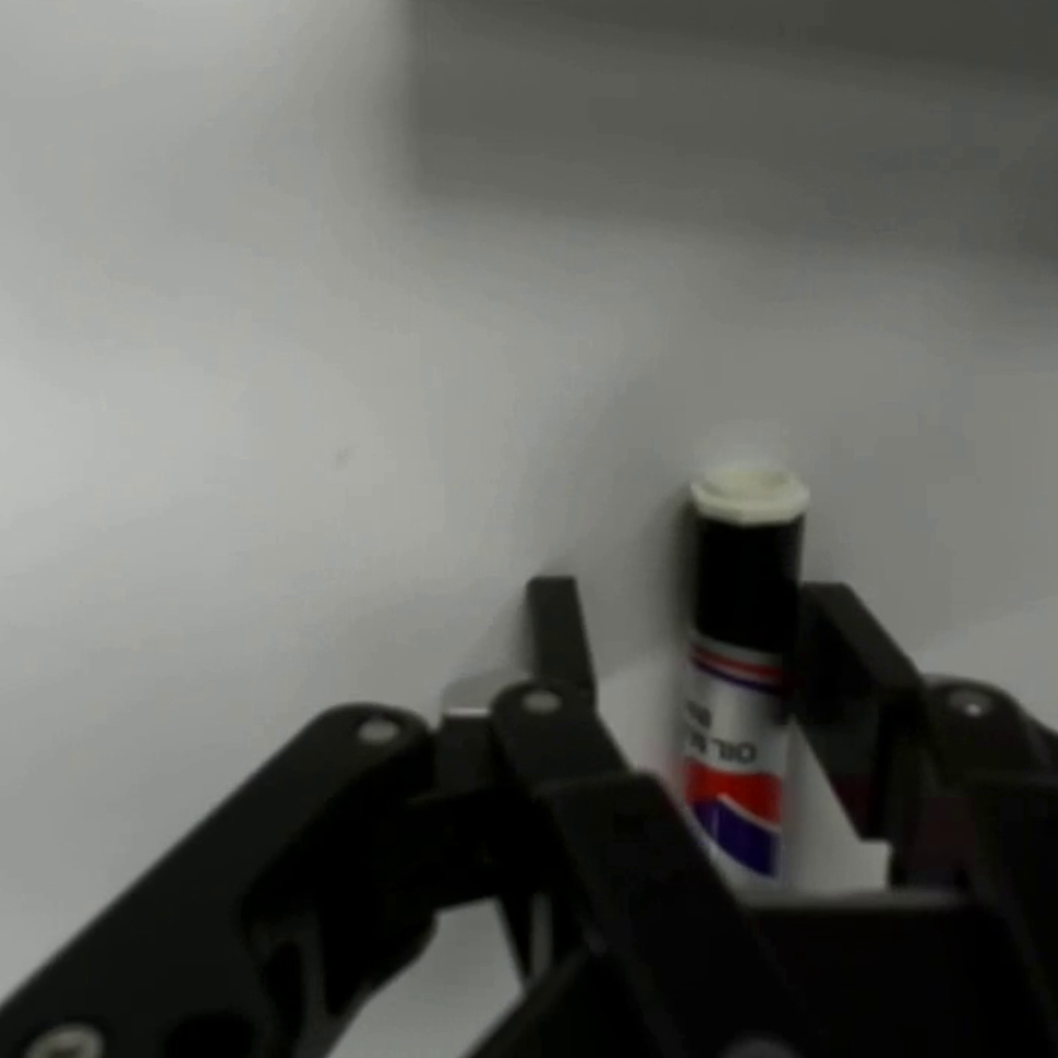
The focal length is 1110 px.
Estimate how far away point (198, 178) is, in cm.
14.7
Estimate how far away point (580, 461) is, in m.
0.163
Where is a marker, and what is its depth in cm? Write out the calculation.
Location: (751, 499)
Edge pixels: (685, 675), (783, 679)
Size in pixels = sqrt((783 - 685)**2 + (679 - 675)**2) = 98 px
True size ~ 1.4 cm
Distance = focal length * true size / size in pixels = 1110 * 1.4 / 98 = 15.9 cm
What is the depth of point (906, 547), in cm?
17.0
